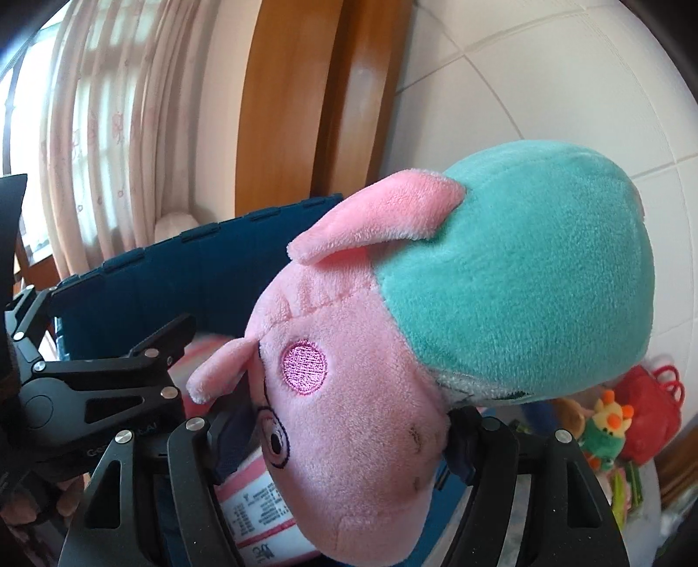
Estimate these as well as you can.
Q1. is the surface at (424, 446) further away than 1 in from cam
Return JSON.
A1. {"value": true}

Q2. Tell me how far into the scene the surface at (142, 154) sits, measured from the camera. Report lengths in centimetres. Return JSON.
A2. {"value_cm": 72}

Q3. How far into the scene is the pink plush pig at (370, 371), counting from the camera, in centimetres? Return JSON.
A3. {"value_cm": 8}

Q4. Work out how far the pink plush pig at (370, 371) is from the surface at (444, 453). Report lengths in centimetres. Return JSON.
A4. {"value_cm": 4}

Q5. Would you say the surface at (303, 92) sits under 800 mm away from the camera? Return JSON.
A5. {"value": true}

